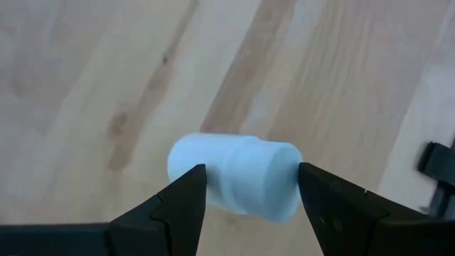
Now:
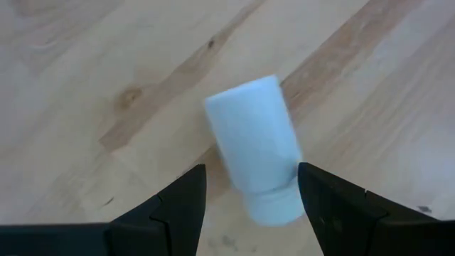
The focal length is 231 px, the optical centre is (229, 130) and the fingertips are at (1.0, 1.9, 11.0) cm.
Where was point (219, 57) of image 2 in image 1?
[174, 71]
